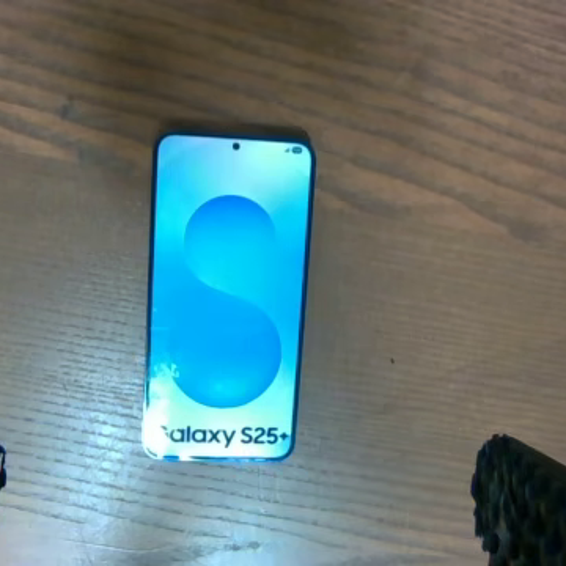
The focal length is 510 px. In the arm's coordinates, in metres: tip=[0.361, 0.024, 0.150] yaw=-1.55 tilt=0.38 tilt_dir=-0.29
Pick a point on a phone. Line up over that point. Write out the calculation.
Phone: pixel (235, 180)
Where the gripper would land: (197, 324)
Gap right in the picture ~ 0.017 m
Gap up in the picture ~ 0.068 m
Picture right, in the arm's axes = (cos(yaw), sin(yaw)) = (cos(-1.55), sin(-1.55)) = (0.021, -1.000)
Picture up, in the arm's axes = (-sin(yaw), cos(yaw)) = (1.000, 0.021)
Move = gap right * picture right + gap up * picture up = 0.017 * (0.021, -1.000) + 0.068 * (1.000, 0.021) = (0.068, -0.016) m
Goal = tip + move = (0.361, 0.024) + (0.068, -0.016) = (0.429, 0.008) m
Distance to move = sqrt(0.068**2 + (-0.016)**2) = 0.070 m
Already lined up (within 0.02 m)? 0.070 >= 0.02, so no
